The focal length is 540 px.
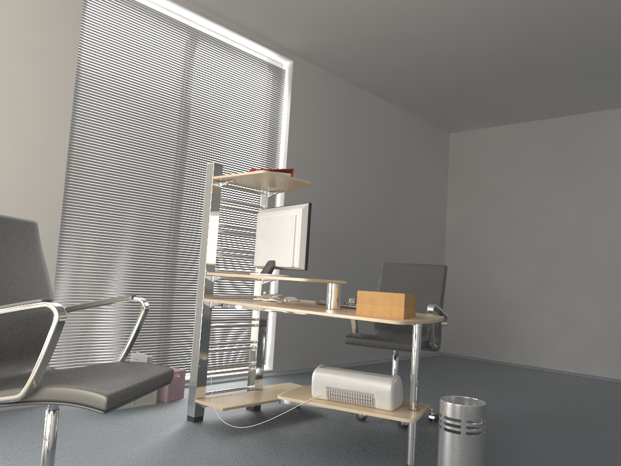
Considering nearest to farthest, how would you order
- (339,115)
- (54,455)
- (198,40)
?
(54,455)
(198,40)
(339,115)

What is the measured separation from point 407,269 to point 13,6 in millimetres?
3076

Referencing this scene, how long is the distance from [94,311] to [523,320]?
16.1 ft

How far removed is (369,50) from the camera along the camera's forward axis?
16.1 ft

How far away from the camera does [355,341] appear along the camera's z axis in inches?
136

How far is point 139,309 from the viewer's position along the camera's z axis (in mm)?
3943

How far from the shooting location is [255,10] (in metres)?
4.28

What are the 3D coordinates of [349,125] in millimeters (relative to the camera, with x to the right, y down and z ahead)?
(416, -1145, 5720)

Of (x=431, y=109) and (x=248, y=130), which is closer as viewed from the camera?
(x=248, y=130)

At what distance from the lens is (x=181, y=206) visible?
166 inches

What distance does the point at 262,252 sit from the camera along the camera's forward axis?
324cm

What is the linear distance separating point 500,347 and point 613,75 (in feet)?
10.8

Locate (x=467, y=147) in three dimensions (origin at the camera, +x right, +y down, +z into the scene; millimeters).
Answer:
(2100, -1137, 7175)

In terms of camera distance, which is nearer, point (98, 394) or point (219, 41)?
point (98, 394)

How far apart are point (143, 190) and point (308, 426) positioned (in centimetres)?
206

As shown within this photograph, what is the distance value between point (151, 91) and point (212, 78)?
62cm

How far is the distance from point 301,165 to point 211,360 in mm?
1977

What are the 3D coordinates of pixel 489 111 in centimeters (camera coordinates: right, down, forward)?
(213, -144, 639)

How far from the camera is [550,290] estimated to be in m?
6.28

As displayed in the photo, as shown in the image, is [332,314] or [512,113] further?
[512,113]

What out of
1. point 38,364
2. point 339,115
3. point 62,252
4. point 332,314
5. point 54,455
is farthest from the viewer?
point 339,115

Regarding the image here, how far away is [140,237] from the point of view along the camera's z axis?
3.95m

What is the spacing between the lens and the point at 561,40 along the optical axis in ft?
14.7
